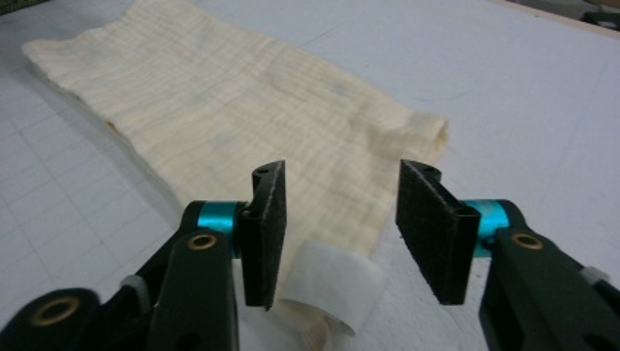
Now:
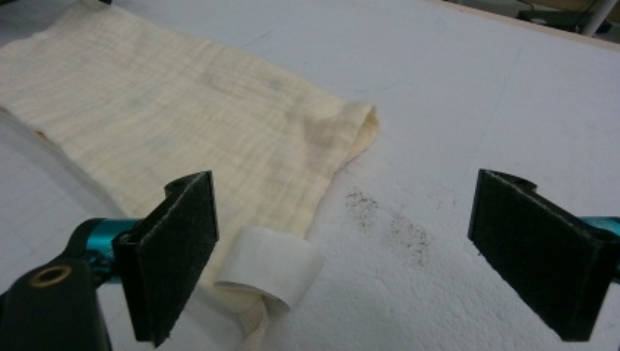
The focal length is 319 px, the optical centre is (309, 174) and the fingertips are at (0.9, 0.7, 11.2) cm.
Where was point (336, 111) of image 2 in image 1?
[403, 122]
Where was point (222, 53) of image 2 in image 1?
[285, 52]
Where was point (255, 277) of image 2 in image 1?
[321, 297]
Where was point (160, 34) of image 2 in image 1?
[223, 28]
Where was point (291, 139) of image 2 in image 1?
[355, 149]
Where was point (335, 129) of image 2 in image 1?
[404, 142]
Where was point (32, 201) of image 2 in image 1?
[101, 191]
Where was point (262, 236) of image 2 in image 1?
[328, 251]
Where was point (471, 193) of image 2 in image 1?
[548, 223]
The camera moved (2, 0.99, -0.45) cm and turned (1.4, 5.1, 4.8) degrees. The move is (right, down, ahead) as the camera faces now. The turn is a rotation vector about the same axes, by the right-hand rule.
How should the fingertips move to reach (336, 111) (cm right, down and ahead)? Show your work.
Same point in image 1: (403, 122)
Lens distortion: small
With the camera's turn undone = (403, 122) rotated by (-1.4, -5.1, -4.8) degrees = (368, 125)
Disparity in x = 368 − 336 = 32 px
Pixels from centre = 368 − 309 = 59 px
Depth = (focal length × move right − pixels from centre × move ahead) ÷ disparity = (319 × 2 − 59 × (-0.45)) ÷ 32 = (638 − (-26.55)) ÷ 32 = 664.55 ÷ 32 = 20.8 cm
Right of the camera = (x − centre x) × depth ÷ focal length = (336 − 309) × 20.8 ÷ 319 = 1.8 cm
Down from the camera = (y − centre y) × depth ÷ focal length = (111 − 174) × 20.8 ÷ 319 = -4.1 cm
Offset = (right, down, depth) − fingertips = (1.8, -4.1, 20.8) − (0.9, 0.7, 11.2) = (0.9, -4.8, 9.6) cm
Would closing now pinch that exact spot? no
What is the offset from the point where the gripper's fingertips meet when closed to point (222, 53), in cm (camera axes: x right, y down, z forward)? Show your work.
Same point in image 1: (285, 52)
Lens distortion: small
With the camera's turn undone = (285, 52) rotated by (-1.4, -5.1, -4.8) degrees = (247, 63)
Disparity in x = 247 − 222 = 25 px
Pixels from centre = 247 − 309 = -62 px
Depth = (focal length × move right − pixels from centre × move ahead) ÷ disparity = (319 × 2 − (-62) × (-0.45)) ÷ 25 = (638 − 27.9) ÷ 25 = 610.1 ÷ 25 = 24.4 cm
Right of the camera ≈ -6.7 cm
Down from the camera ≈ -9.4 cm
Offset = (right, down, depth) − fingertips = (-6.7, -9.4, 24.4) − (0.9, 0.7, 11.2) = (-7.6, -10.1, 13.2) cm
Would closing now pinch that exact spot? no
